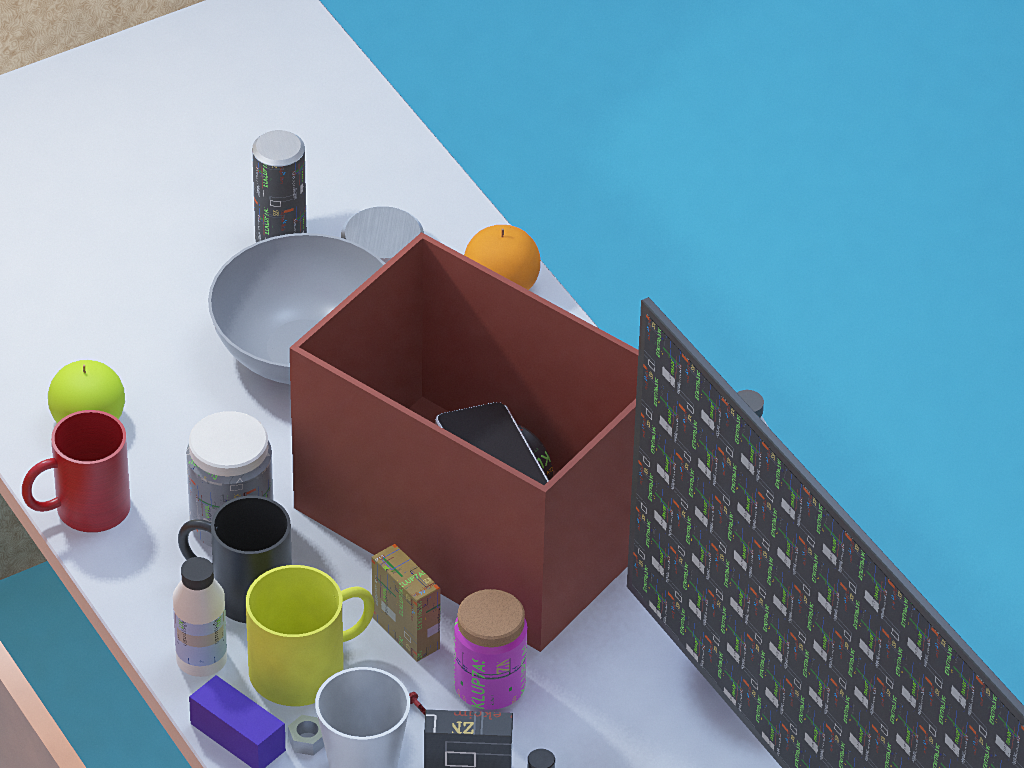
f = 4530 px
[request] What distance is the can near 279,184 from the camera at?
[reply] 4.6m.
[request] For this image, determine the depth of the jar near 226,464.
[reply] 4.3m.
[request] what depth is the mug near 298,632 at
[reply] 4.3m.
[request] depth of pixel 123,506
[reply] 4.4m.
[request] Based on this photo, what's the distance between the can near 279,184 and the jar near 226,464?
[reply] 0.4m.
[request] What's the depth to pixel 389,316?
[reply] 4.4m.
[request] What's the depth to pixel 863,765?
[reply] 3.8m.
